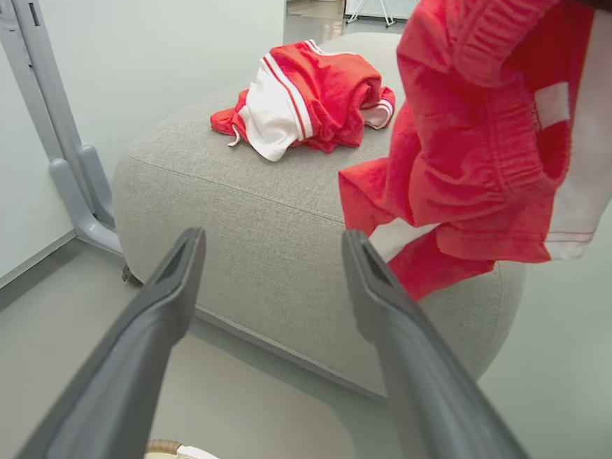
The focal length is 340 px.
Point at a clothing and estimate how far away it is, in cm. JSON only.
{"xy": [310, 103], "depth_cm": 37.9}
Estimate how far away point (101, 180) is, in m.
0.749
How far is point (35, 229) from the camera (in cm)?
66.1
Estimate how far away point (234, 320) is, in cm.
49.1
